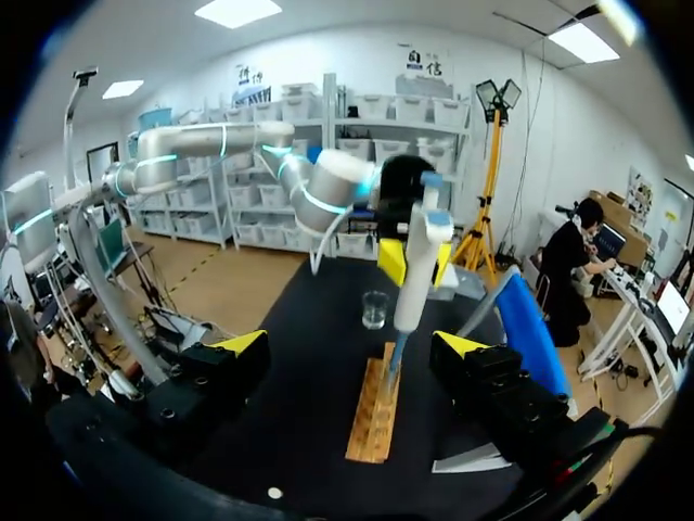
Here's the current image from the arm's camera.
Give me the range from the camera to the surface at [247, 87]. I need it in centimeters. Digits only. 202.2
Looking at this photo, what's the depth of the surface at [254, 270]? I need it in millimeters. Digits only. 2125
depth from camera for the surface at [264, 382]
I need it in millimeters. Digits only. 419
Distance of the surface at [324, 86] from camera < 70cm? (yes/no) no
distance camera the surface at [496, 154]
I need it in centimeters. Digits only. 144.1
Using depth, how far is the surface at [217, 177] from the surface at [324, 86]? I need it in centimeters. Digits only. 160.0
